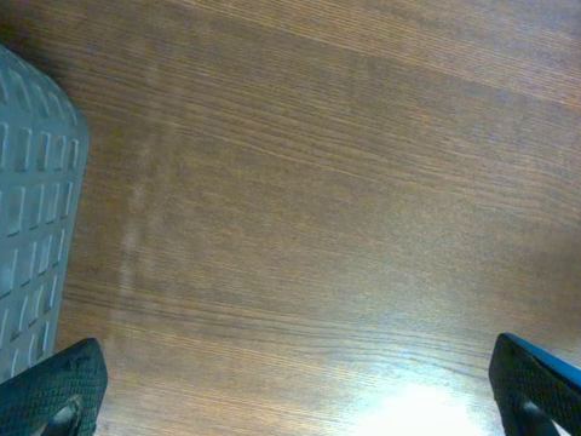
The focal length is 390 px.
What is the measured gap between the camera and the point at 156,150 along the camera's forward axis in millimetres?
339

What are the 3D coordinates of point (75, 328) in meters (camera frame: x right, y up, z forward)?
(-0.192, -0.099, 0.354)

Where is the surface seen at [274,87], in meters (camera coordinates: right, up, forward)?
(-0.014, 0.111, 0.337)

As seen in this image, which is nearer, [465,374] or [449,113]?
[449,113]

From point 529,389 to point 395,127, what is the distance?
0.292 metres

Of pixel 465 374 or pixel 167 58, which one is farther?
pixel 465 374

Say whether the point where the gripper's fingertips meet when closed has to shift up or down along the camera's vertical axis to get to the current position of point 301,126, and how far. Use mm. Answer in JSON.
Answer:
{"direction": "up", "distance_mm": 113}

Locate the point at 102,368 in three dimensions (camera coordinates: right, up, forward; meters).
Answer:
(-0.045, -0.036, 0.095)

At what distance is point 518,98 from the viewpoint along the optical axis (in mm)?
345

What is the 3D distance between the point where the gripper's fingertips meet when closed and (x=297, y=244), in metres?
0.258

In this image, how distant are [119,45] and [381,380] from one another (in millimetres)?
379

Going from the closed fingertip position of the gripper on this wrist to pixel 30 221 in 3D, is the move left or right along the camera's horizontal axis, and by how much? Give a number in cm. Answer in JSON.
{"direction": "left", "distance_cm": 16.8}

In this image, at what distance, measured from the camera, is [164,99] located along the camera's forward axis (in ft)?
1.097

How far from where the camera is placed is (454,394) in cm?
37.5

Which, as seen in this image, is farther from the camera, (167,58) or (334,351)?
(334,351)

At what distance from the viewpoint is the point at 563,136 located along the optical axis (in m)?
0.350

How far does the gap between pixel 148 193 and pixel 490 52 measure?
32.4 cm

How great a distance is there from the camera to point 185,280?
35.3cm

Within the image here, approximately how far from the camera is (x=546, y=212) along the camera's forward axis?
0.358 m

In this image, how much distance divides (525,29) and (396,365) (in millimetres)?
326

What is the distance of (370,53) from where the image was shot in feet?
1.103

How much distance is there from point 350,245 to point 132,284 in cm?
19.7

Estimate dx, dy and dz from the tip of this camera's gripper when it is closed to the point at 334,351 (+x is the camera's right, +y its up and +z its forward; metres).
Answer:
(0.040, -0.091, 0.271)

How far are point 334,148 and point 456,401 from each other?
0.892 feet

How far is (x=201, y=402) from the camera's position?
0.366 meters
